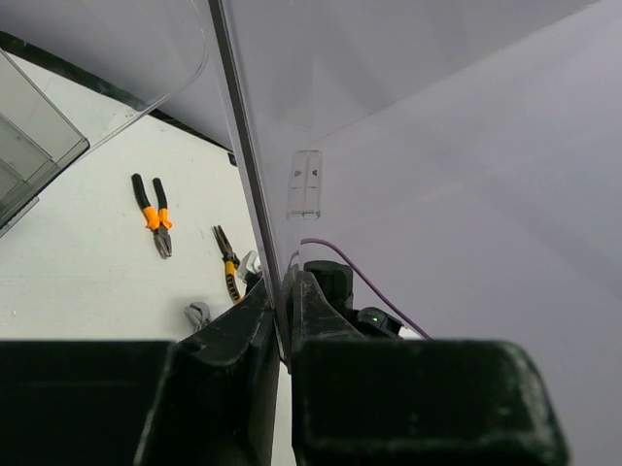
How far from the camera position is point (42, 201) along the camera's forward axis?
464 millimetres

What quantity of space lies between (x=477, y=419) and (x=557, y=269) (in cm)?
86.8

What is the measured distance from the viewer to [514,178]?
0.792 m

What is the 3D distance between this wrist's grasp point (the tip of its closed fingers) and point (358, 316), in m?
0.418

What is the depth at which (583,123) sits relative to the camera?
73.7cm

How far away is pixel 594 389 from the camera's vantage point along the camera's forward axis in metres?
0.710

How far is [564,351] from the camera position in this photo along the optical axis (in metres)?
0.735

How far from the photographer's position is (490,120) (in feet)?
2.688

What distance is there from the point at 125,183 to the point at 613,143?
0.877m

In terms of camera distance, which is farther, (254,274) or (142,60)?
(142,60)

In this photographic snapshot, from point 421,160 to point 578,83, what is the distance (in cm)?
32.8

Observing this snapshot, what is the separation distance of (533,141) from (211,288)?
707 millimetres

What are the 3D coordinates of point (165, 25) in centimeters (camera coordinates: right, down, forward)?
(-20.8, -31.8, 56.9)

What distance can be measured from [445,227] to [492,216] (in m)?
0.097

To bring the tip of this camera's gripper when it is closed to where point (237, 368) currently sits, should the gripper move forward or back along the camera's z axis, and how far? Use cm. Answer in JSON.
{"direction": "back", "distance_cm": 10.0}

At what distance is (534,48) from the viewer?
0.783 metres

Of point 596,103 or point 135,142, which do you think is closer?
point 135,142

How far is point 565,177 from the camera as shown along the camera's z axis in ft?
2.453

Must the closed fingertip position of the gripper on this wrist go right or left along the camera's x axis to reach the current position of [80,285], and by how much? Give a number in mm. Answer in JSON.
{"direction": "left", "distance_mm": 271}

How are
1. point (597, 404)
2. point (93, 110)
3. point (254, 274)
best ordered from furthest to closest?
point (597, 404)
point (93, 110)
point (254, 274)

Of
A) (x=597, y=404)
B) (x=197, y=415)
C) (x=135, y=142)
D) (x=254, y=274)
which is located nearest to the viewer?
(x=197, y=415)

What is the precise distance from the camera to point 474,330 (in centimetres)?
81.2

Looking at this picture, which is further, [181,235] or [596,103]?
[596,103]

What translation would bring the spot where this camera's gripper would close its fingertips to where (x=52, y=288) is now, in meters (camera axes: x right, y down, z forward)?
(-0.286, 0.044, 0.289)

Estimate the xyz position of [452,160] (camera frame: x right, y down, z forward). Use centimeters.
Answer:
(33.4, -17.1, 85.3)

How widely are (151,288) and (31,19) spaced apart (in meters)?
0.401

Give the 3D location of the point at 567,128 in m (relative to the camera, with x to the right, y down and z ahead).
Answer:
(0.524, -0.215, 0.751)
